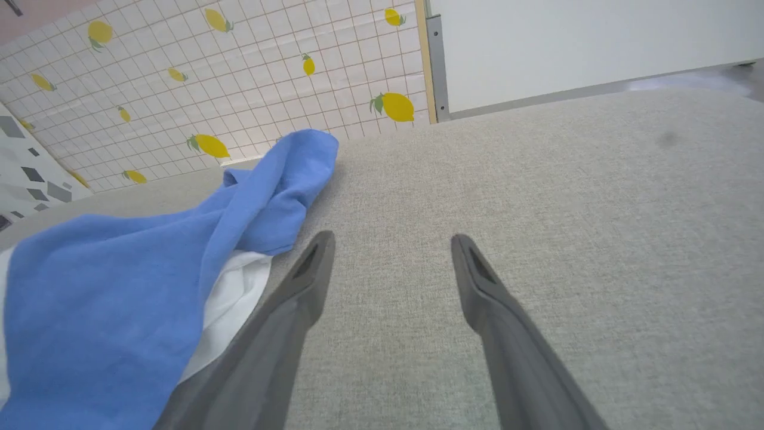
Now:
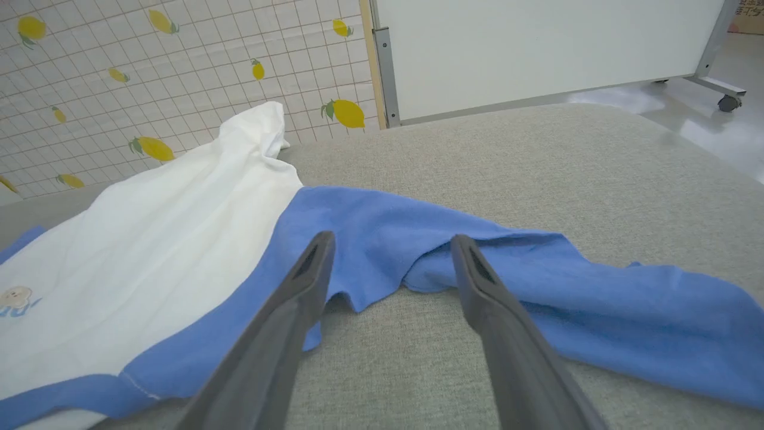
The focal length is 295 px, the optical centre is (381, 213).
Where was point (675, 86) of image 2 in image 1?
[761, 70]
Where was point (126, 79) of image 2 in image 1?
[184, 78]
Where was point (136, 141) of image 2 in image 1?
[193, 138]
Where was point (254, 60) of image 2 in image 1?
[305, 55]
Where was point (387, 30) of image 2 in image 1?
[438, 17]
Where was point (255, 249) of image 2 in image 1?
hidden
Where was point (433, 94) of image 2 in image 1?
[485, 84]
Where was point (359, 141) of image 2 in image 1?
[426, 134]
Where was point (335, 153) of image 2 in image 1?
[402, 147]
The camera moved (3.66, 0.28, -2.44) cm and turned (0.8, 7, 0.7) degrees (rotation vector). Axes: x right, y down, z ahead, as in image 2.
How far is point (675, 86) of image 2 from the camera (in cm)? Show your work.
In image 1: (761, 70)
Lens distortion: too large to triangulate
Estimated depth ≈ 115.2 cm
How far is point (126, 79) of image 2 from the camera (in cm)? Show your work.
In image 1: (184, 78)
Lens distortion: too large to triangulate
Estimated depth ≈ 74.3 cm
